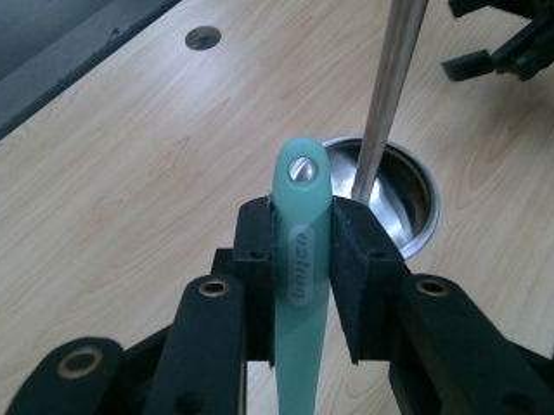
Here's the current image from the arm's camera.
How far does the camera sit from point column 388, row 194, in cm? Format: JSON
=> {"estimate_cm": 36.6}
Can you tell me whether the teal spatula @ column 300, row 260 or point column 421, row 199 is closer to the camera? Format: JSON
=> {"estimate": "teal spatula @ column 300, row 260"}
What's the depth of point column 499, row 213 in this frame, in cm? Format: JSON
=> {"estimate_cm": 35.1}
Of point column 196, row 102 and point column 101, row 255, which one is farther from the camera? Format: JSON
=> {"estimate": "point column 196, row 102"}
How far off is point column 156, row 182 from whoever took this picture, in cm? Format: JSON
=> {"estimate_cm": 39.0}
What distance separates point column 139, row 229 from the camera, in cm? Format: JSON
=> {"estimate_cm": 36.6}
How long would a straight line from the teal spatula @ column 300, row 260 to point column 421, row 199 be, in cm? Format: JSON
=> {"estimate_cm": 28.6}
